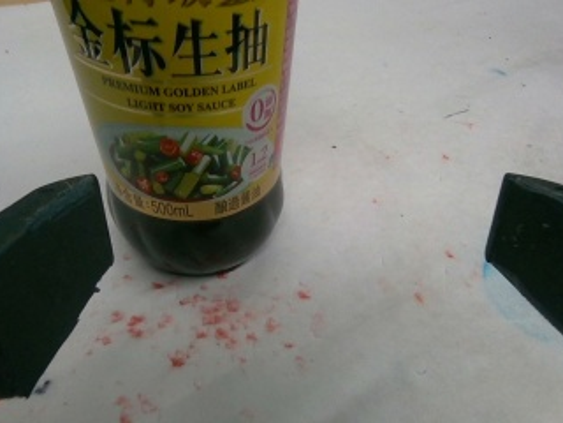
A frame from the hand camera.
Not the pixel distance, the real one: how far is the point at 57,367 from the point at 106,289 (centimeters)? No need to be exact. Around 4 cm
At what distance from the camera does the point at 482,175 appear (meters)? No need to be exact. Around 0.25 m
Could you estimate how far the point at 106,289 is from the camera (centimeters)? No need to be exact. Around 17 cm
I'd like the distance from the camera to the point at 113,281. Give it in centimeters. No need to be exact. Around 18 cm
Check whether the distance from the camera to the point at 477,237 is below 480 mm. Yes
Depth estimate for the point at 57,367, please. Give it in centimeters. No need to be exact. Around 15 cm
